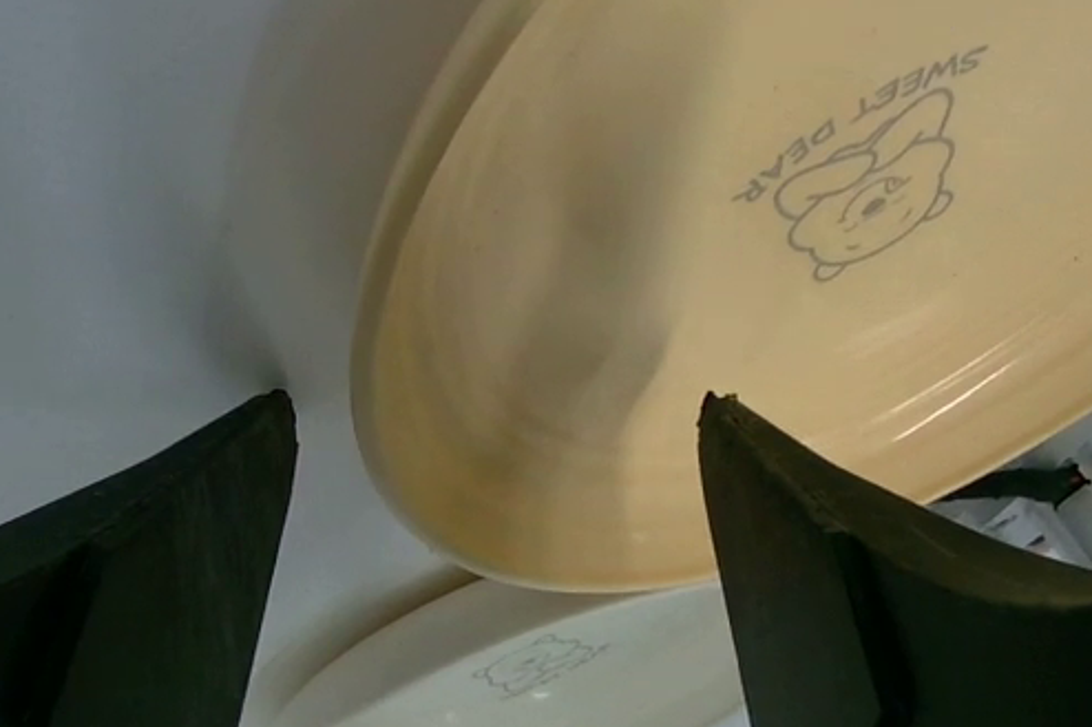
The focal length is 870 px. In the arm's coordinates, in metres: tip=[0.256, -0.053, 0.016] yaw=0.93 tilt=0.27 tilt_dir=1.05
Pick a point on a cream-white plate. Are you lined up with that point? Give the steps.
Cream-white plate: at (498, 701)
Spot straight below the gripper: (486, 390)
Offset right in the picture ≈ -0.003 m
Offset up in the picture ≈ -0.190 m
Picture right, in the arm's axes = (cos(yaw), sin(yaw)) = (cos(0.93), sin(0.93)) = (0.598, 0.802)
Picture up, in the arm's axes = (-sin(yaw), cos(yaw)) = (-0.802, 0.598)
Move = offset right × picture right + offset up × picture up = -0.003 × (0.598, 0.802) + (-0.190) × (-0.802, 0.598) = (0.151, -0.116) m
New position = tip + move = (0.256, -0.053) + (0.151, -0.116) = (0.407, -0.169) m
Distance to move = √(0.151² + (-0.116)²) = 0.190 m
Lined up (within 0.02 m)? 0.190 ≥ 0.02, so no
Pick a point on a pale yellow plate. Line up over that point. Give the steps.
Pale yellow plate: at (827, 122)
Spot straight below the gripper: (486, 390)
Offset right in the picture ≈ 0.061 m
Offset up in the picture ≈ 0.039 m
Picture right, in the arm's axes = (cos(yaw), sin(yaw)) = (cos(0.93), sin(0.93)) = (0.598, 0.802)
Picture up, in the arm's axes = (-sin(yaw), cos(yaw)) = (-0.802, 0.598)
Move = offset right × picture right + offset up × picture up = 0.061 × (0.598, 0.802) + 0.039 × (-0.802, 0.598) = (0.005, 0.072) m
New position = tip + move = (0.256, -0.053) + (0.005, 0.072) = (0.261, 0.019) m
Distance to move = √(0.005² + 0.072²) = 0.072 m
Lined up before moving (within 0.02 m)? 0.072 ≥ 0.02, so no
